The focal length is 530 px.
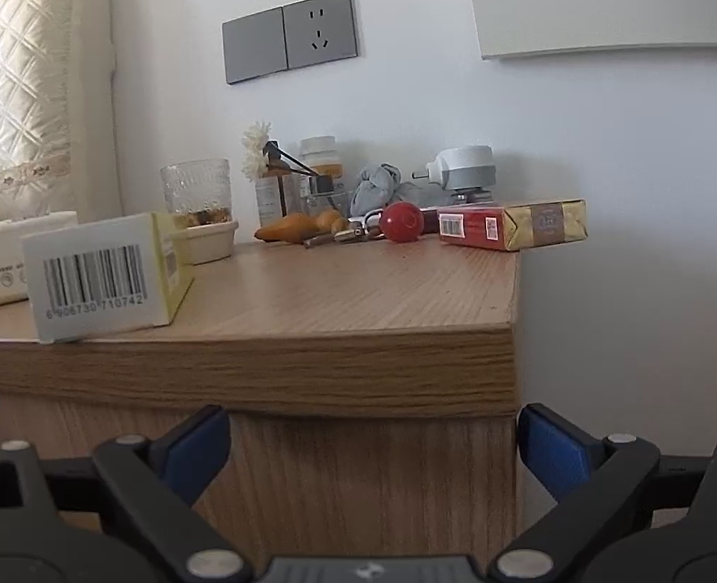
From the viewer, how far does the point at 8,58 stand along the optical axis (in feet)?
1.832

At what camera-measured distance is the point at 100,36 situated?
0.621m

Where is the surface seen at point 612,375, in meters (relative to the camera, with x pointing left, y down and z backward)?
(-0.292, 0.098, -0.556)

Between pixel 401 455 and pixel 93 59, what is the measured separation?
2.280 feet

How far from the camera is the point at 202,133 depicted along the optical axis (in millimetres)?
638

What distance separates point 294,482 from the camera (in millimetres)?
161

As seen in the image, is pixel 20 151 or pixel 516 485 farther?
pixel 20 151

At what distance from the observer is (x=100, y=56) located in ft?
2.047

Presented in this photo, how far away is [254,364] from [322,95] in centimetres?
50.3

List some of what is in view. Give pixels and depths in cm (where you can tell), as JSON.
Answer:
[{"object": "glass", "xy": [196, 190]}, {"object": "dish", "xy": [210, 236], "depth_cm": 42.2}]

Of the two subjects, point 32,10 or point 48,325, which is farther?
point 32,10

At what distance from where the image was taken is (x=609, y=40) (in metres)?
0.463

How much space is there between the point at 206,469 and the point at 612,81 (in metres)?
0.554

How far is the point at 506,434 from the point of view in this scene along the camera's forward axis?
0.136m

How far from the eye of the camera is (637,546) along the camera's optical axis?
0.181 feet

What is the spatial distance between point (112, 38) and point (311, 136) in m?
0.359

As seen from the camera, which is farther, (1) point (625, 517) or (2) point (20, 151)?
(2) point (20, 151)

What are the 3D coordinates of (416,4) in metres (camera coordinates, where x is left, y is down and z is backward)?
(-0.064, -0.322, -0.533)
